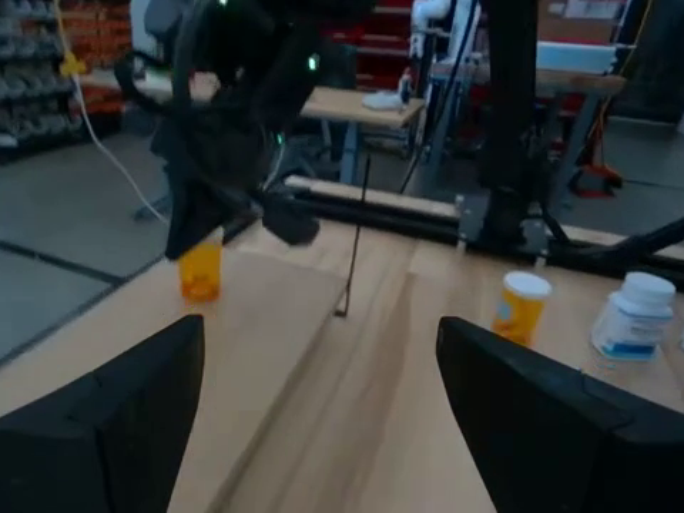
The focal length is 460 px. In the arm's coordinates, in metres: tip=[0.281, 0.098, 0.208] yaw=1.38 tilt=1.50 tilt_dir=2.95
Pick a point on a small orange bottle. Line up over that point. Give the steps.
Small orange bottle: pixel (201, 271)
Spot straight below the gripper: below the picture
Error right in the picture ≈ -0.084 m
Error up in the picture ≈ 0.299 m
Picture right, in the arm's axes = (cos(yaw), sin(yaw)) = (cos(1.38), sin(1.38)) = (0.190, 0.982)
Picture up, in the arm's axes = (-sin(yaw), cos(yaw)) = (-0.982, 0.190)
Move = error right × picture right + error up × picture up = -0.084 × (0.190, 0.982) + 0.299 × (-0.982, 0.190) = (-0.310, -0.026) m
New position = tip + move = (0.281, 0.098) + (-0.310, -0.026) = (-0.029, 0.072) m
Distance to move = √((-0.310)² + (-0.026)²) = 0.311 m
Lined up to begin with (within 0.02 m)? 0.311 ≥ 0.02, so no
